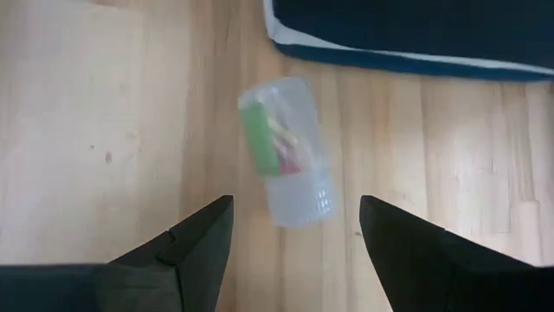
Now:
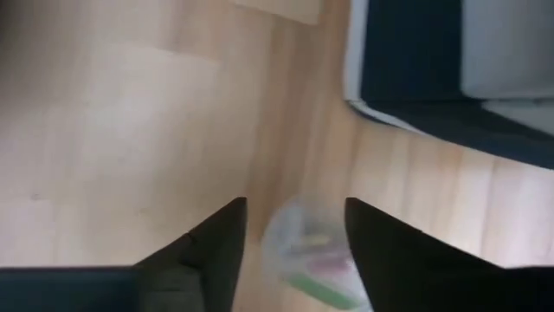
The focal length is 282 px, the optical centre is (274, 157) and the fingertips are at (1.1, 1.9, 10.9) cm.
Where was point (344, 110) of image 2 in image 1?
[269, 51]
